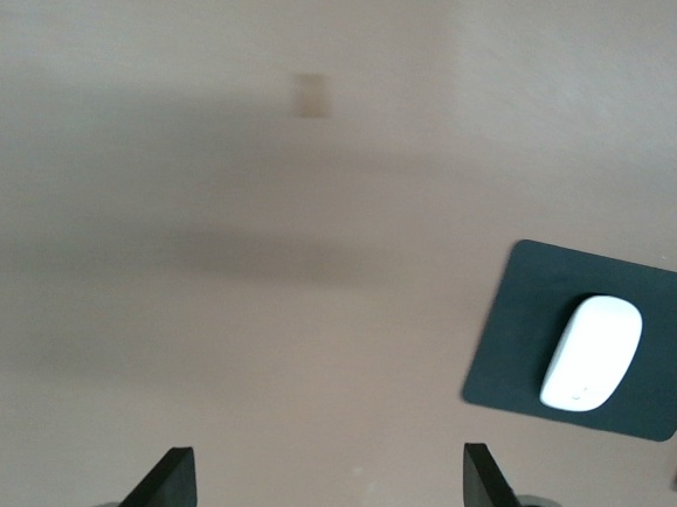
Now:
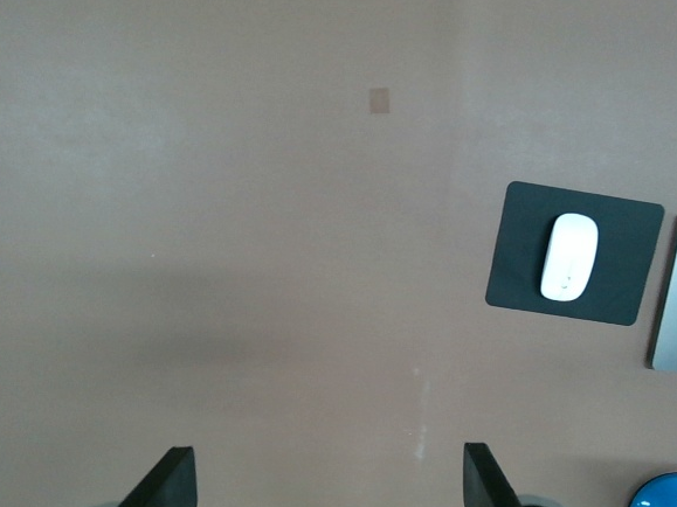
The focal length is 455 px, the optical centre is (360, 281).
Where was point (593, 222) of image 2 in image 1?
[637, 311]
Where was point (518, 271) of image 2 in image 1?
[512, 363]
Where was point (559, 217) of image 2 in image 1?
[586, 301]
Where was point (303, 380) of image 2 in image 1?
[210, 467]
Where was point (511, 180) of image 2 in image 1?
[518, 236]
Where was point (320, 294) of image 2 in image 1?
[227, 372]
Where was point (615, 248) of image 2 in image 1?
[664, 343]
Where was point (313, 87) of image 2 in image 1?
[201, 66]
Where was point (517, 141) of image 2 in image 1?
[535, 177]
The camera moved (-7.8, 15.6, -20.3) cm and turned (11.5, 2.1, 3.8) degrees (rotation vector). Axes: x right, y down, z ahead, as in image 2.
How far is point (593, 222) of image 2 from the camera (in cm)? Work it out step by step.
Same point in image 1: (637, 311)
Lens distortion: small
Corrected for the turn = (637, 311) rotated by (-11.5, -2.1, -3.8) degrees = (627, 385)
Shift in y = 385 - 222 = 163 px
Pixels from centre = 385 - 281 = 104 px
Depth = (focal length * move down - pixels from centre * move ahead) / shift = (455 * 15.6 - 104 * (-20.3)) / 163 = (7098 - (-2111.2)) / 163 = 9209.2 / 163 = 56.5 cm
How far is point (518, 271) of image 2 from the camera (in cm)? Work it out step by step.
Same point in image 1: (512, 363)
Lens distortion: small
Corrected for the turn = (512, 363) rotated by (-11.5, -2.1, -3.8) degrees = (510, 450)
Shift in y = 450 - 271 = 179 px
Pixels from centre = 450 - 281 = 169 px
Depth = (focal length * move down - pixels from centre * move ahead) / shift = (455 * 15.6 - 169 * (-20.3)) / 179 = (7098 - (-3430.7)) / 179 = 10528.7 / 179 = 58.8 cm
